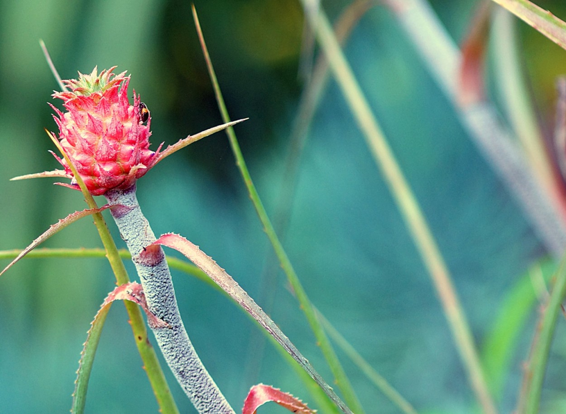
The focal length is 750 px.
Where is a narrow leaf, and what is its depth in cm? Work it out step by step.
Position in the image: (193, 139)
Edge pixels: (150, 166), (246, 117)
Size in pixels = sqrt((246 - 150)^2 + (166 - 117)^2) = 108 px
Actual size ≈ 4.4 cm
Distance = focal length * actual size / size in pixels = 750 * 4.4 / 108 = 30.6 cm
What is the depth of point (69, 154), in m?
0.31
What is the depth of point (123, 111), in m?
0.31
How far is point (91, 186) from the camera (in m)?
0.31
